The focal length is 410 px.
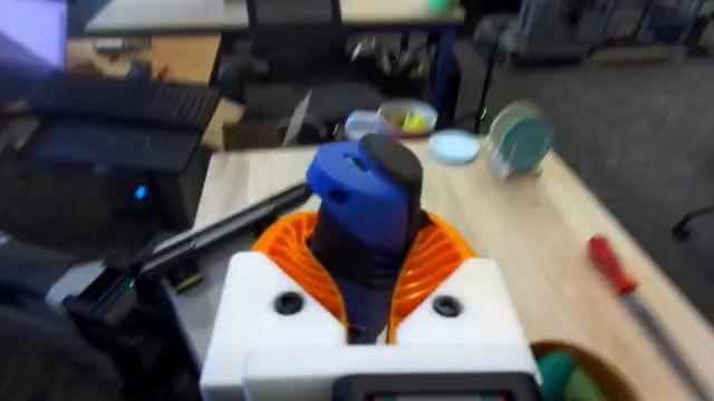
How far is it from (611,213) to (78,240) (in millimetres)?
2742

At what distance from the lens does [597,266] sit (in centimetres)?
67.6

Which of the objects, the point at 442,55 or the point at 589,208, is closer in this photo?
the point at 589,208

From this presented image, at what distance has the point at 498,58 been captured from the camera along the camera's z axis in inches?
152.97

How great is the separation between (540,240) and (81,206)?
89.17 inches

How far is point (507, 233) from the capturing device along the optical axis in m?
0.73

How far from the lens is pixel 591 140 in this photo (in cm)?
283.1

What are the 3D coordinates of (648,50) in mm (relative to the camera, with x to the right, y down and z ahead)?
(2828, -1425, 4015)

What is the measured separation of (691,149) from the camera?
108.69 inches

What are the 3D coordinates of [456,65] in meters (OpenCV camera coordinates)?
(0.593, -0.812, 2.548)

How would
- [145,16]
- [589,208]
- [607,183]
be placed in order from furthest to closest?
1. [607,183]
2. [145,16]
3. [589,208]

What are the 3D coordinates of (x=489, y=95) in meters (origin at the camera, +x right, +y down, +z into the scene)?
(1.048, -0.822, 3.360)

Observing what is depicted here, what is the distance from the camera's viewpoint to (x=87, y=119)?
0.98 metres

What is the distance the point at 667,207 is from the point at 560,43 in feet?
7.54

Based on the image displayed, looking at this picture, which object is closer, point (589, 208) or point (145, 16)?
point (589, 208)

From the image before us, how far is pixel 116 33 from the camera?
187.0 cm

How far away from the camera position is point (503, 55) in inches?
152.05

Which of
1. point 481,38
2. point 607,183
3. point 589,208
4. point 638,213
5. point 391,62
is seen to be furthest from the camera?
point 481,38

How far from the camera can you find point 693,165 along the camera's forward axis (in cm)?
261.6

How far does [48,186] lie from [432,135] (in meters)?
2.27

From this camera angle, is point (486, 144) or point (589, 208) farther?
point (486, 144)

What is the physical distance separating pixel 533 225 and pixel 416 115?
1.487 ft

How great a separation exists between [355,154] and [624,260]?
0.70 m
